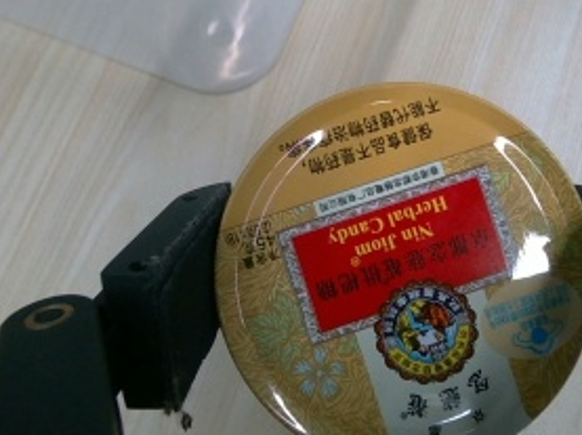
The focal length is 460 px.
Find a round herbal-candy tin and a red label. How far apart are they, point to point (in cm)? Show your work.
Round herbal-candy tin: pixel (404, 261), depth ~ 7.8 cm
Red label: pixel (427, 238), depth ~ 7.9 cm
Gap across the image ~ 0.6 cm
Depth gap = 7.9 - 7.8 = 0.1 cm
Straight-line distance = sqrt(gap across the image**2 + depth gap**2) = sqrt(0.6**2 + 0.1**2) = 0.6 cm
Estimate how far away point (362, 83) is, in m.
0.20
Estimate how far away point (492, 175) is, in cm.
8.0
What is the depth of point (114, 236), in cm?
18.1
